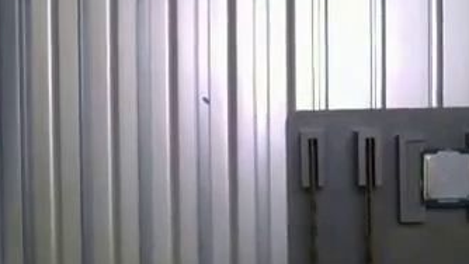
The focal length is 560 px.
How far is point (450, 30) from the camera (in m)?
0.375
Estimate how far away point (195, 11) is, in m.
0.373
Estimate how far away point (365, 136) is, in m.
0.348
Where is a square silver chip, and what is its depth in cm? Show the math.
Location: (447, 170)
Opposite edges: (447, 150), (447, 205)
Size in the image = 205 - 150 = 55 px
Real size ≈ 3.6 cm
Depth = focal length × real size / size in the image = 560 × 3.6 / 55 = 36.7 cm
